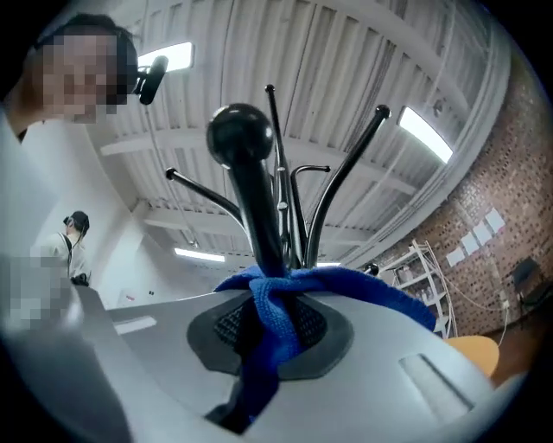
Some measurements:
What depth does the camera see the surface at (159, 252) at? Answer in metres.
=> About 2.642 m
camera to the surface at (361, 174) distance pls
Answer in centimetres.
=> About 152.6 cm
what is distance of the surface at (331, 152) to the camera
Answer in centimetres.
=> About 141.8 cm
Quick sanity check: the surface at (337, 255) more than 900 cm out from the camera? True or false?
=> False
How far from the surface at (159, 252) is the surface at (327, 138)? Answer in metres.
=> About 4.273 m
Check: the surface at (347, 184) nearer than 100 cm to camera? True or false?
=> False
